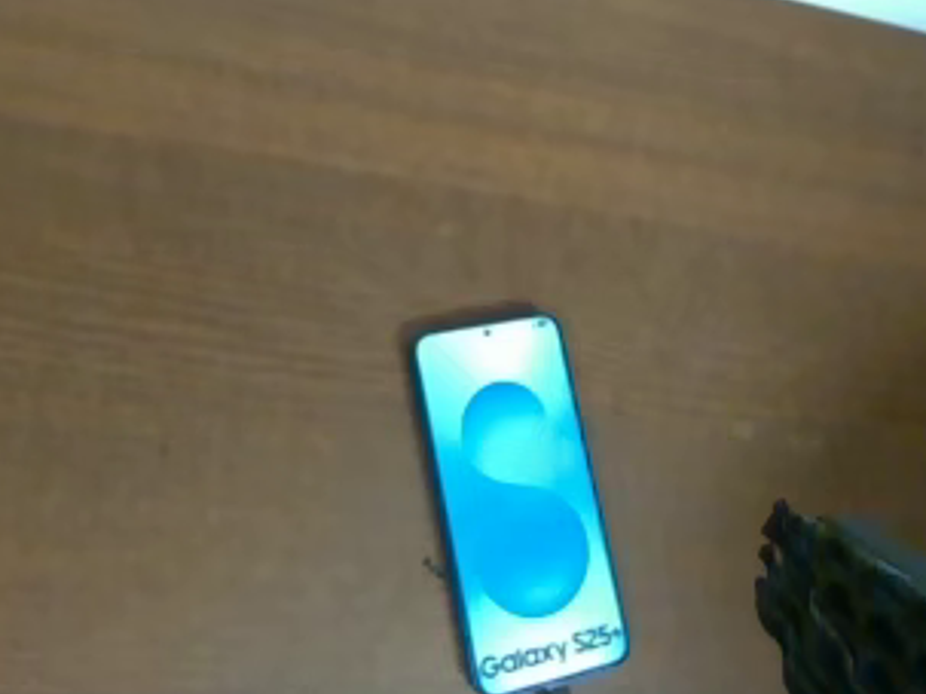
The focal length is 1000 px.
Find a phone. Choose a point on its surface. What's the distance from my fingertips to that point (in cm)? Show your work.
Where the fingertips would meet: pixel (329, 560), depth ≈ 9.5 cm
Phone: pixel (542, 625), depth ≈ 43.3 cm
Ahead = object depth - fingertip depth = 43.3 - 9.5 = 33.8 cm
Right of the fingertips ≈ 9.0 cm
Down from the fingertips ≈ 14.8 cm
Total distance = √(ahead² + right² + down²) = √(33.8² + 9.0² + 14.8²) = 38.0 cm
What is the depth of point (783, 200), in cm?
54.1
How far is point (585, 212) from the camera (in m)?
0.504
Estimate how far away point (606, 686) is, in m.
0.443
